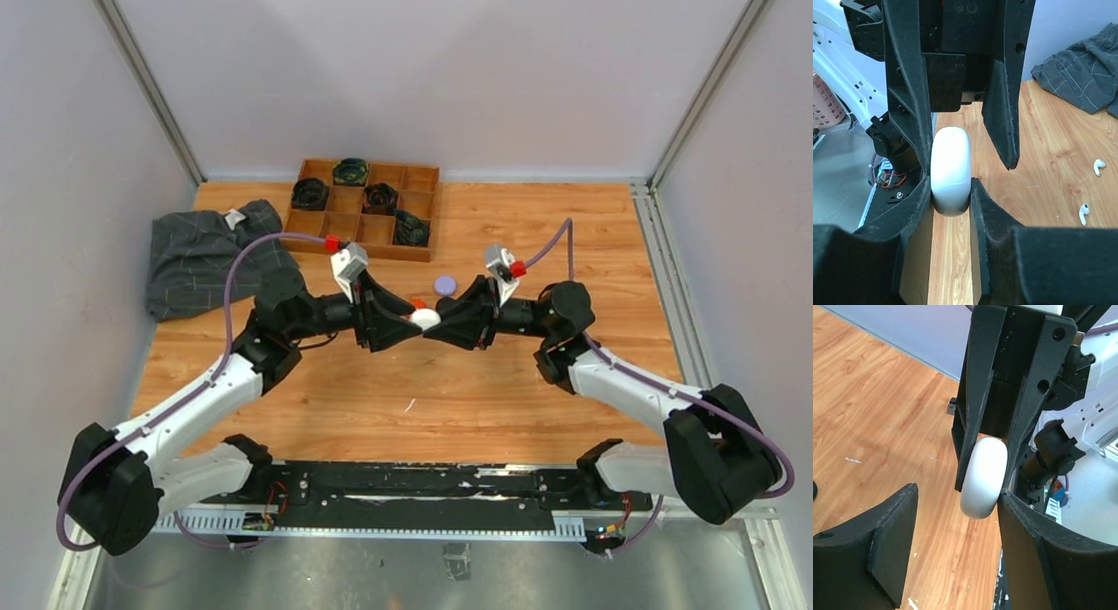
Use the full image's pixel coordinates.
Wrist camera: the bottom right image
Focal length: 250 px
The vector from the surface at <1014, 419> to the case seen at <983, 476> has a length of 53 mm.
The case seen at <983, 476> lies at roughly 131 mm from the camera.
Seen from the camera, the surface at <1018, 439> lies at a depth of 162 mm.
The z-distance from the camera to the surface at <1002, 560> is 420 mm.
